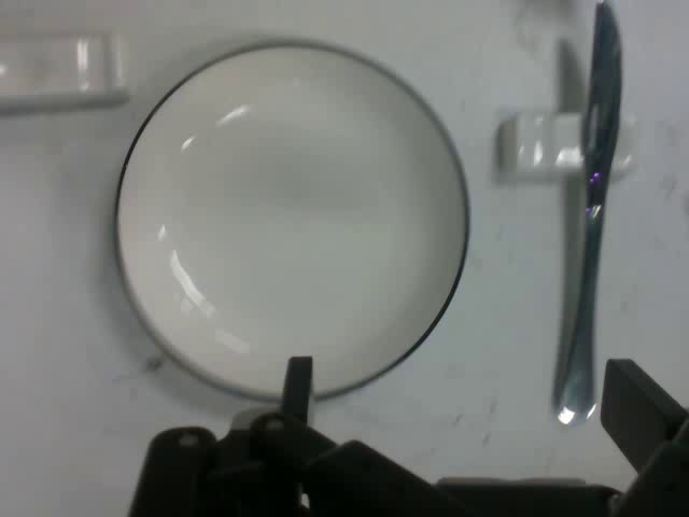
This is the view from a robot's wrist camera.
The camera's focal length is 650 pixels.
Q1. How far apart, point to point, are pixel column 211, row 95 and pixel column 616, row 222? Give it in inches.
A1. 9.7 inches

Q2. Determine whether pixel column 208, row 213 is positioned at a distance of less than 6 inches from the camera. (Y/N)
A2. N

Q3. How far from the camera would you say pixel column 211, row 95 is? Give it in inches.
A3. 14.2 inches

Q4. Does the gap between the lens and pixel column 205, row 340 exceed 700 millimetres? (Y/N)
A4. N

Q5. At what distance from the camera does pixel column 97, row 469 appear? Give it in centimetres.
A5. 35.0 centimetres

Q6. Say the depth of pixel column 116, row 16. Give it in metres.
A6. 0.375 metres

